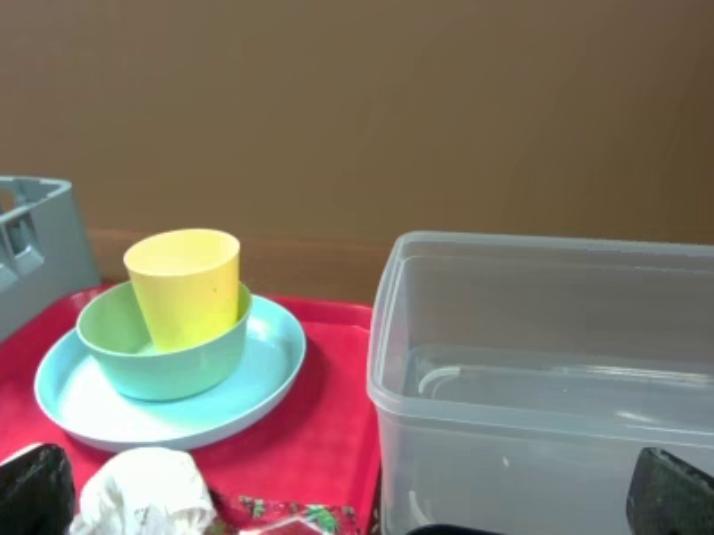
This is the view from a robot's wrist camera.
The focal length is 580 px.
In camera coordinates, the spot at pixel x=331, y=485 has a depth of 33 cm.
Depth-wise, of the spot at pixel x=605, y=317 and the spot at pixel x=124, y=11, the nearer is the spot at pixel x=605, y=317.
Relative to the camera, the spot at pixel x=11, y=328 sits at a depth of 44 cm.
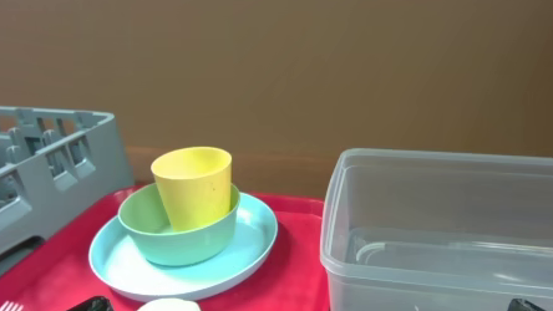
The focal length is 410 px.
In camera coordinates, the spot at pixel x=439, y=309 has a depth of 23 cm.
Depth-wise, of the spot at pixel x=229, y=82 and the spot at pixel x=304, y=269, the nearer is the spot at pixel x=304, y=269.
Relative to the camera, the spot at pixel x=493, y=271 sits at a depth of 36 cm.
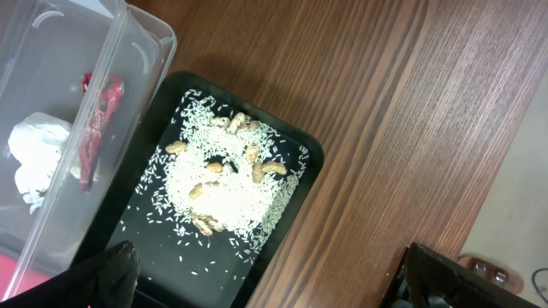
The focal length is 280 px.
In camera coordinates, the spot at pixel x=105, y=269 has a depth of 8 cm.
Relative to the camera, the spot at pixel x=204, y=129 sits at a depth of 32 cm.
